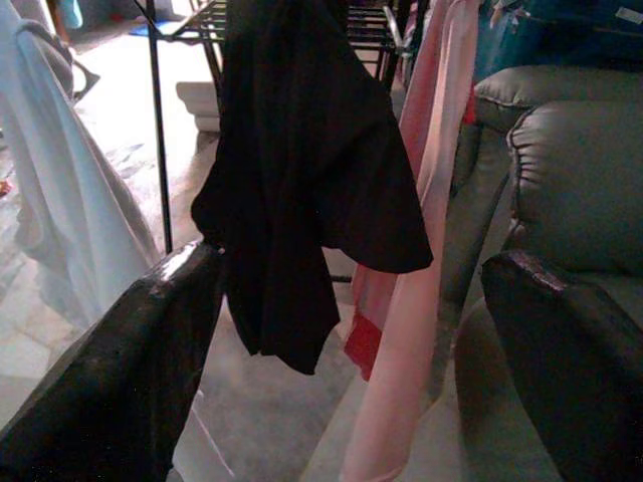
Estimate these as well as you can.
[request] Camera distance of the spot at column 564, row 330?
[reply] Estimated at 72 millimetres.
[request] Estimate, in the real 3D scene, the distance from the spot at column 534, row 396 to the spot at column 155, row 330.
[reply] Approximately 74 millimetres.
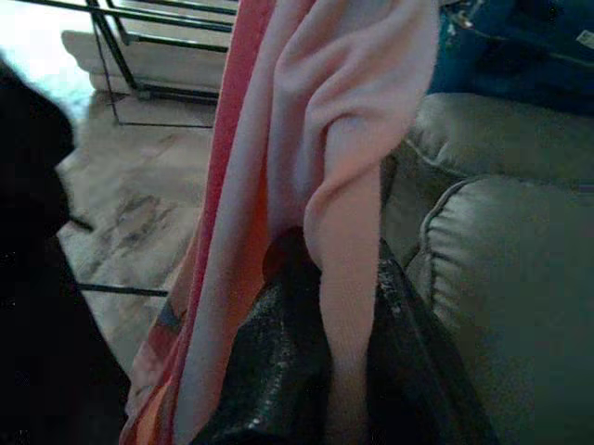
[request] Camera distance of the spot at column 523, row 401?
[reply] Estimated at 243 millimetres.
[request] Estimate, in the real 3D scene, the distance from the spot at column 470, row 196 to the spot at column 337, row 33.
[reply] Approximately 285 millimetres.
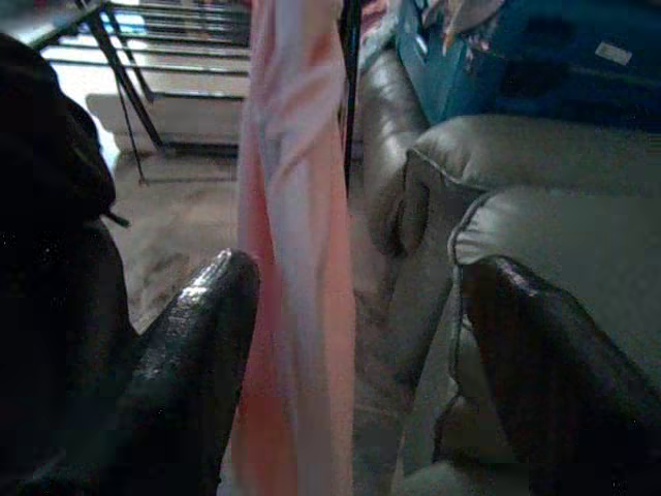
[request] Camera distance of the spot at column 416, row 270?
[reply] Estimated at 599 millimetres.
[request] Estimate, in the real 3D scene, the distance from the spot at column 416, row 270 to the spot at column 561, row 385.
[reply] Approximately 541 millimetres.
